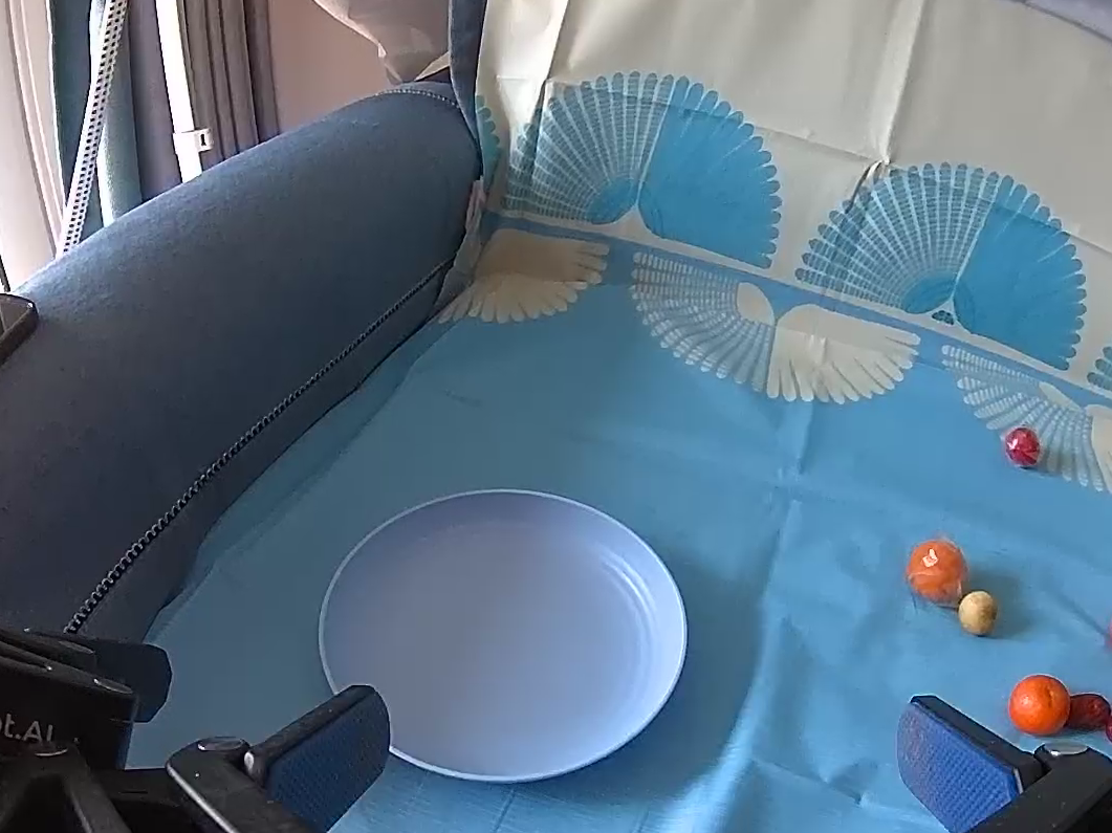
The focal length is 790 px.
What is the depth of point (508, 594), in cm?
44.8
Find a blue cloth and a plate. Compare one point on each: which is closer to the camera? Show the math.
Blue cloth: at (764, 788), depth ≈ 37.3 cm
Plate: at (514, 627), depth ≈ 43.2 cm
Depths: 37.3 < 43.2
Answer: blue cloth
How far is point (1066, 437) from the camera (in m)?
0.62
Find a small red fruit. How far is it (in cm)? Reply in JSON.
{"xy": [1020, 442], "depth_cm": 57.5}
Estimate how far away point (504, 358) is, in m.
0.63
